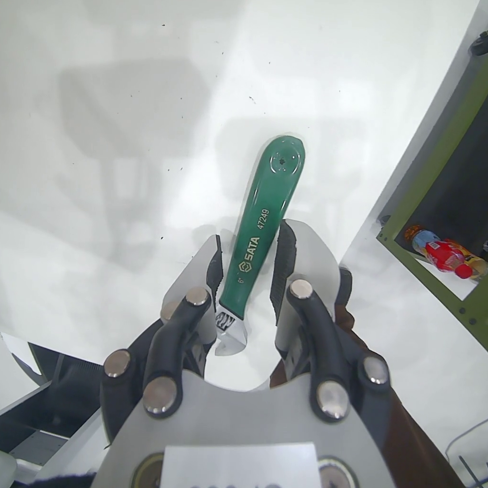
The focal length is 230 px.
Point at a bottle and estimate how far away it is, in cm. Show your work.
Location: (445, 256)
Edge pixels: (431, 263), (446, 241)
Apparent size = √((446 - 431)² + (263 - 241)²) = 27 px
True size ≈ 6.7 cm
Depth = focal length · true size / apparent size = 230 · 6.7 / 27 = 57.1 cm
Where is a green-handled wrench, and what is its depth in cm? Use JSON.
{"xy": [282, 159], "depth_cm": 10.5}
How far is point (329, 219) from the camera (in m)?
0.12
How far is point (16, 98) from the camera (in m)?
0.11
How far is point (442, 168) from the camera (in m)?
0.53
